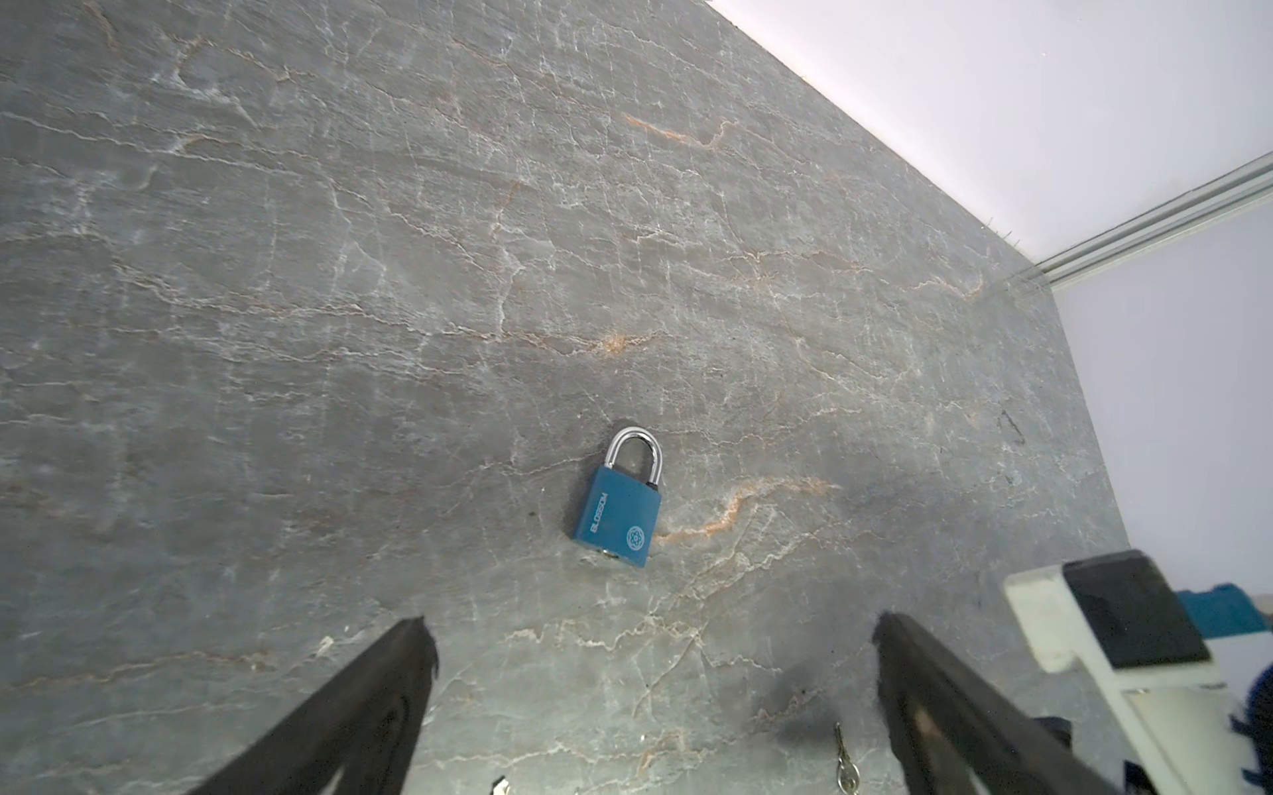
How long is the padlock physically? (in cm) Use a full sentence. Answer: Measured end to end, the padlock is approximately 6.5 cm.
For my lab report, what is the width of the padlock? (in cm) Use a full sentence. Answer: Edge to edge, the padlock spans 3.6 cm.
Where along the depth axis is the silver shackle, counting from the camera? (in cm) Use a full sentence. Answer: From the lens, the silver shackle is about 23.7 cm away.
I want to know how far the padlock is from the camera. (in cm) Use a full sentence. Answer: From the look of it, the padlock is 21.3 cm from the camera.
